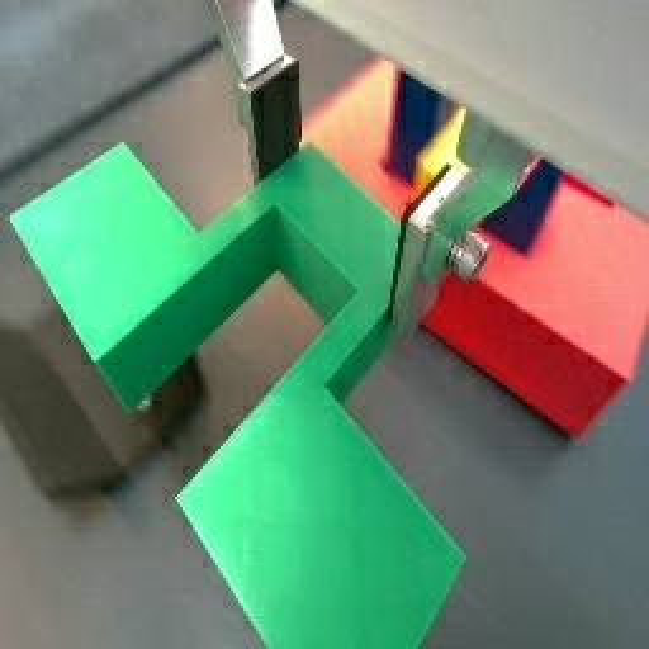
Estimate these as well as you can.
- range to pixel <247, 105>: 14.7 centimeters
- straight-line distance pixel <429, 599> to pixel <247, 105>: 13.6 centimeters
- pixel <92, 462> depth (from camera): 20.8 centimeters
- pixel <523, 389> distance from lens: 23.8 centimeters
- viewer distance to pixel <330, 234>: 15.0 centimeters
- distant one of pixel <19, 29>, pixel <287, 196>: pixel <19, 29>
